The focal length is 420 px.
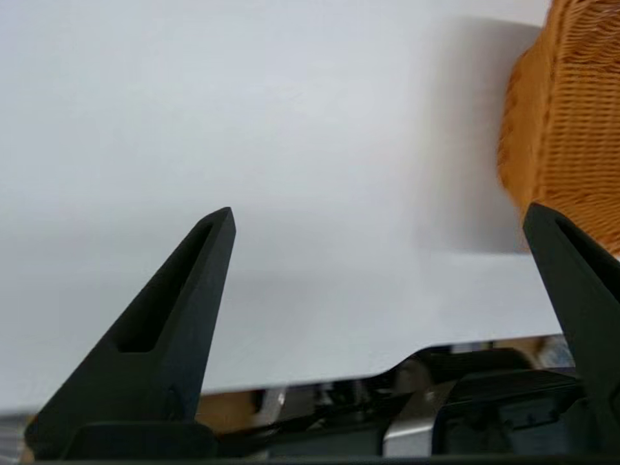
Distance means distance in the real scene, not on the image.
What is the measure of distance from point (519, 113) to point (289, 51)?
18.8 cm

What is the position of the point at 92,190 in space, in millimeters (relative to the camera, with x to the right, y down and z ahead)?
(-156, -30, 320)

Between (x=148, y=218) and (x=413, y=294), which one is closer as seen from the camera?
(x=148, y=218)

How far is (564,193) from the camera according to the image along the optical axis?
1.219 feet

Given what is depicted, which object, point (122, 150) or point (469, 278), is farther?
point (469, 278)

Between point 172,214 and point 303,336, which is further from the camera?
point 303,336

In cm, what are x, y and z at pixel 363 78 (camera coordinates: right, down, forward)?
(4.4, -12.5, 33.6)

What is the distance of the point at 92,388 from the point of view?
0.071m

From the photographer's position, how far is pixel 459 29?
34.2 centimetres

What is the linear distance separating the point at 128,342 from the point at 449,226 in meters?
0.332

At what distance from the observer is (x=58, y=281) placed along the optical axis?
32.7 centimetres

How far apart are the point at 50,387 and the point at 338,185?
0.899 feet

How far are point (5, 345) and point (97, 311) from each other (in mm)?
66

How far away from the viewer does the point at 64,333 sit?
334mm

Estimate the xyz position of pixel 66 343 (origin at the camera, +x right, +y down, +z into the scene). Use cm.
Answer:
(-18.4, 8.5, 33.5)

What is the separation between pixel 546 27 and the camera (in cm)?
26.9

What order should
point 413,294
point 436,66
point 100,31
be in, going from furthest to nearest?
point 413,294, point 436,66, point 100,31

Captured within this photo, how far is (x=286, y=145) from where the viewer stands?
336 millimetres

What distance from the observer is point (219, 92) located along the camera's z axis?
0.321 metres

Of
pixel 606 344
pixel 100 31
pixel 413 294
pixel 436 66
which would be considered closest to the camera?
pixel 606 344

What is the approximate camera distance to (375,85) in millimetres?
339

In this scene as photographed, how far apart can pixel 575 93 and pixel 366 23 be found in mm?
203

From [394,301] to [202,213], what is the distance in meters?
0.183
